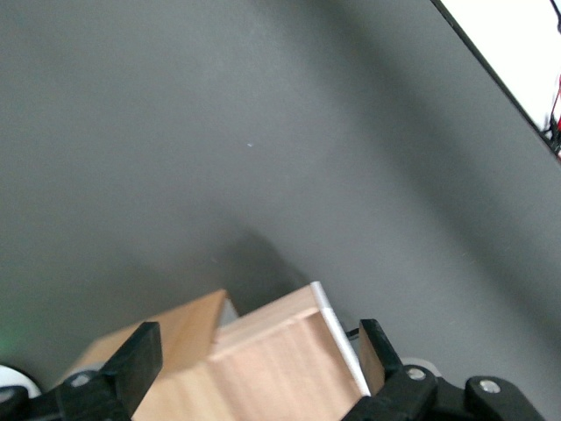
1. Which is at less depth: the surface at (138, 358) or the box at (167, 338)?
The surface at (138, 358)
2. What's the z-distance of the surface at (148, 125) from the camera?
Around 21.1 inches
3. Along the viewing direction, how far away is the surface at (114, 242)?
Around 22.8 inches
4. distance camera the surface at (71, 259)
Around 23.0 inches
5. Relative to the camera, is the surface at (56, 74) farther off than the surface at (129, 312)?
No
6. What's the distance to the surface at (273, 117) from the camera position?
Around 21.2 inches
